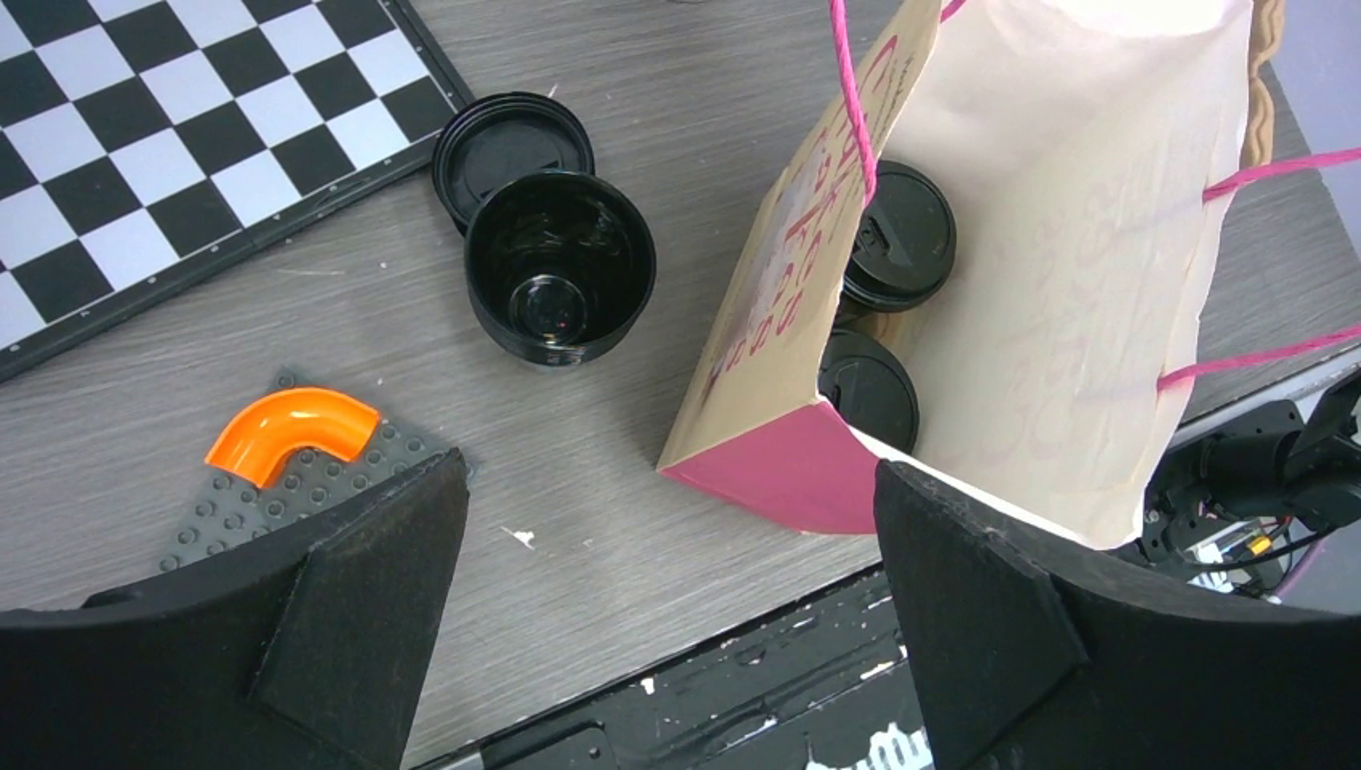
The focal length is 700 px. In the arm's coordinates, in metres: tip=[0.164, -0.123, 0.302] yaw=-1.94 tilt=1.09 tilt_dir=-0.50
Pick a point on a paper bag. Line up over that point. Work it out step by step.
Paper bag: pixel (1061, 105)
Where the gripper would land: (562, 511)
Error right in the image ~ 0.207 m
Error up in the image ~ 0.180 m
Image right, in the arm's axes = (cos(yaw), sin(yaw)) = (cos(-1.94), sin(-1.94)) = (-0.361, -0.933)
Image up, in the arm's axes = (-sin(yaw), cos(yaw)) = (0.933, -0.361)
Move = error right * image right + error up * image up = 0.207 * (-0.361, -0.933) + 0.180 * (0.933, -0.361) = (0.093, -0.258) m
New position = tip + move = (0.164, -0.123) + (0.093, -0.258) = (0.257, -0.381) m
Distance to move = sqrt(0.093**2 + (-0.258)**2) = 0.274 m
Lined up before moving (within 0.02 m)? 0.274 >= 0.02, so no
